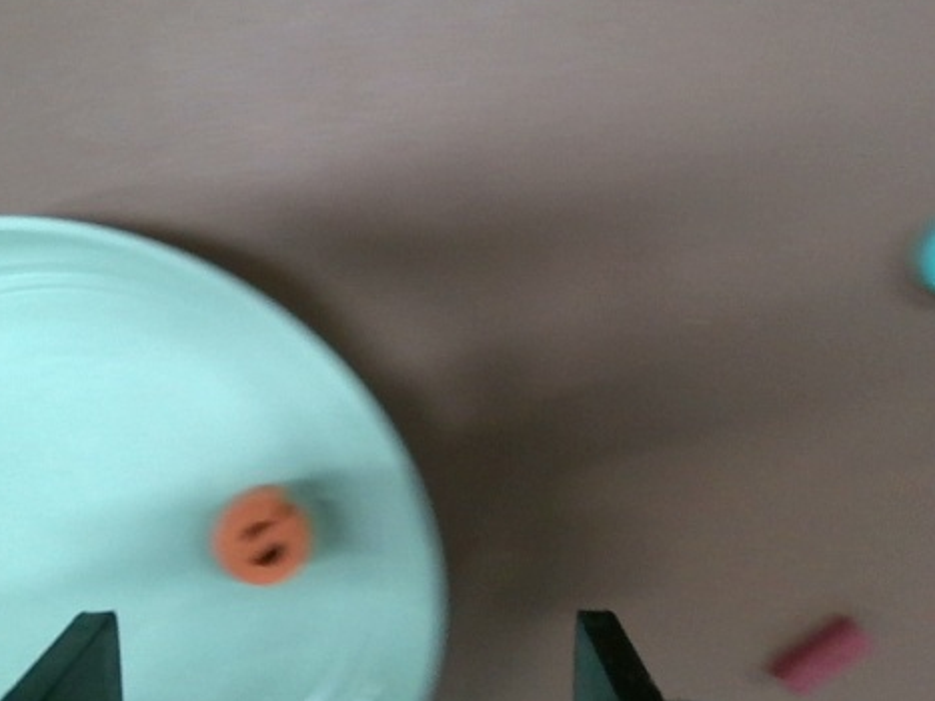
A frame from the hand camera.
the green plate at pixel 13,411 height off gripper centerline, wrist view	Up: 4 cm.
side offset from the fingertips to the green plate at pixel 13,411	Left: 9 cm.
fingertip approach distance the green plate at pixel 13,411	4 cm.
